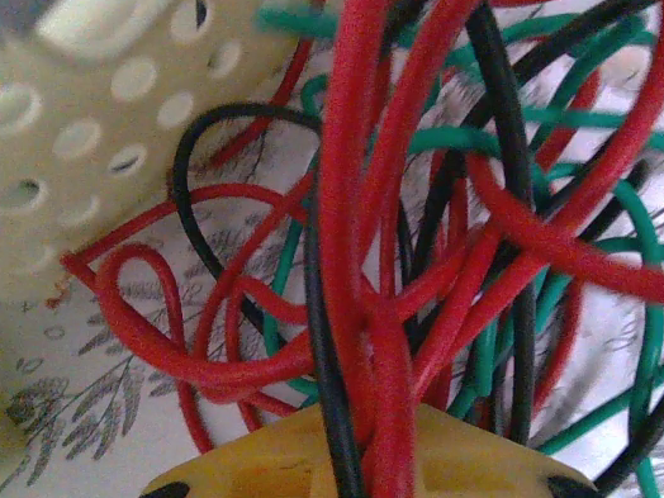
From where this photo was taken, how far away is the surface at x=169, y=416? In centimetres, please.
12.1 cm from the camera.
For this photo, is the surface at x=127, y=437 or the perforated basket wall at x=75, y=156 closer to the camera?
Should be the perforated basket wall at x=75, y=156.
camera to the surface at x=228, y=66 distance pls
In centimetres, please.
Roughly 10.6 cm from the viewpoint.
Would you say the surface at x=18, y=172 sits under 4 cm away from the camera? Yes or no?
No
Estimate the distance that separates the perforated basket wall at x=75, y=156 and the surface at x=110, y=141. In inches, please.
My estimate is 0.3 in.
